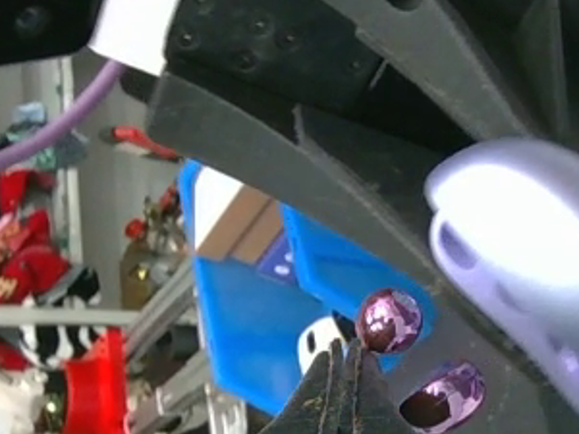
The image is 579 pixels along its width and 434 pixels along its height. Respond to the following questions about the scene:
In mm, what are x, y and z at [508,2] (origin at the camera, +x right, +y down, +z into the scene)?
(51, -50, 176)

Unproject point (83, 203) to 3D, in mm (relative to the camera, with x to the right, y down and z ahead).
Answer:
(-601, -37, 2331)

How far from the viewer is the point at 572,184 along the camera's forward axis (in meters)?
0.118

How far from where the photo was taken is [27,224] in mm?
2034

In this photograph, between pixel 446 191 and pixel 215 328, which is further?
pixel 215 328

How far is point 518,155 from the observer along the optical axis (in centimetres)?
12.3

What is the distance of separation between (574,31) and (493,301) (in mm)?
74

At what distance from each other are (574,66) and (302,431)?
0.125 m

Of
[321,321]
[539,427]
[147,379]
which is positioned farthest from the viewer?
[147,379]

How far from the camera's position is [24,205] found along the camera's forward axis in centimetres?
210.5

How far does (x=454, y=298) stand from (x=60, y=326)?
1904 millimetres

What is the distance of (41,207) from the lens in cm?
212.9

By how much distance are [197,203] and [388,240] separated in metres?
0.496

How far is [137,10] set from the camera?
0.653ft

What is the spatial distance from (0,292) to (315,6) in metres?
1.910

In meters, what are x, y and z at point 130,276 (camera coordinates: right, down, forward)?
(-0.440, 0.170, 2.184)

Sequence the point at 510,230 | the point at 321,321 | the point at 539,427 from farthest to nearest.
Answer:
the point at 321,321 > the point at 539,427 > the point at 510,230

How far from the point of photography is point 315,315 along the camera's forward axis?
25.38 inches

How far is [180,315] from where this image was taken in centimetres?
93.0

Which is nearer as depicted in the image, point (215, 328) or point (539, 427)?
point (539, 427)

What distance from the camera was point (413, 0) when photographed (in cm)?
15.5

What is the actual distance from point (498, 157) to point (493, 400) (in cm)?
39.1

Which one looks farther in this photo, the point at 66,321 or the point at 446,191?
the point at 66,321
